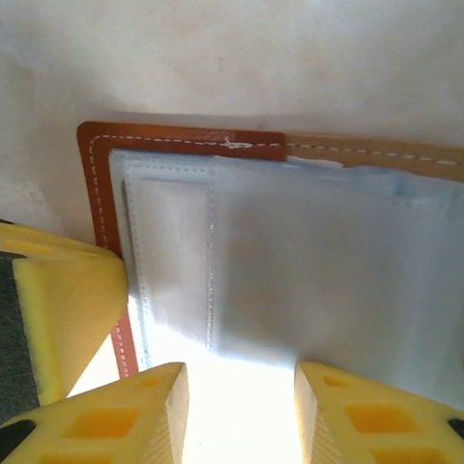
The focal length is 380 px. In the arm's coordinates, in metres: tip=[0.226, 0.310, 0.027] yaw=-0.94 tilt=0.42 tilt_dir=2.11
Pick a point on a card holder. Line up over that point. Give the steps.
Card holder: pixel (183, 142)
Where the gripper would land: (261, 346)
Error right in the image ≈ -0.023 m
Error up in the image ≈ 0.054 m
Image right, in the arm's axes = (cos(yaw), sin(yaw)) = (cos(-0.94), sin(-0.94)) = (0.590, -0.808)
Image up, in the arm's axes = (-sin(yaw), cos(yaw)) = (0.808, 0.590)
Move = error right × image right + error up × image up = -0.023 × (0.590, -0.808) + 0.054 × (0.808, 0.590) = (0.030, 0.050) m
Target = tip + move = (0.226, 0.310) + (0.030, 0.050) = (0.256, 0.360) m
Length of the move = √(0.030² + 0.050²) = 0.058 m
Lined up before moving (within 0.02 m)? 0.058 ≥ 0.02, so no
